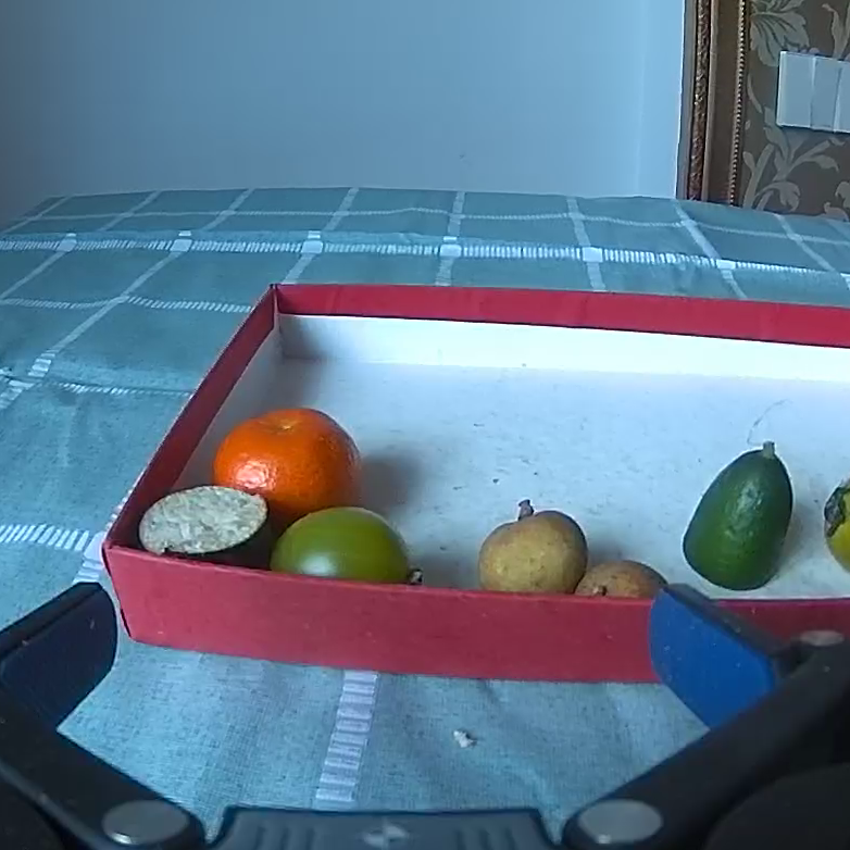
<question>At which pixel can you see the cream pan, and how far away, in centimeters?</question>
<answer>This image doesn't seem to have a cream pan in it.</answer>
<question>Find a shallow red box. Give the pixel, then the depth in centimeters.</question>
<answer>(x=365, y=629), 18.7 cm</answer>
